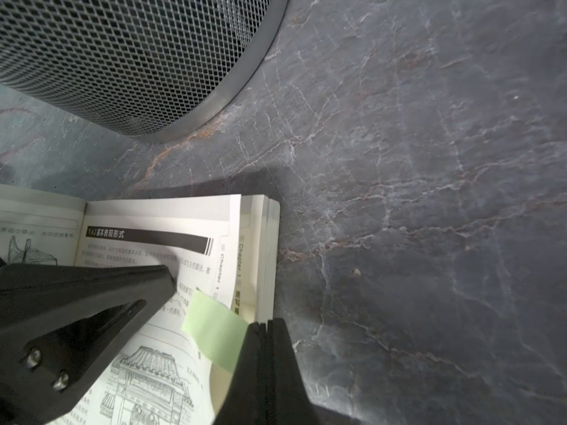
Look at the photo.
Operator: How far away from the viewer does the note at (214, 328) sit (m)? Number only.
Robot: 0.119
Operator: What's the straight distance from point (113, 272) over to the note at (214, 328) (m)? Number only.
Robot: 0.064
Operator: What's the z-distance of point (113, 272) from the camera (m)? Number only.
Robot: 0.126
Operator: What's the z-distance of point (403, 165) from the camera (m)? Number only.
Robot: 0.122
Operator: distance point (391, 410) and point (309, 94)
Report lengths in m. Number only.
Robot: 0.156
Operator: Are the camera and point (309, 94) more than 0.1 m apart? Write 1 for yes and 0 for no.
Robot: 1
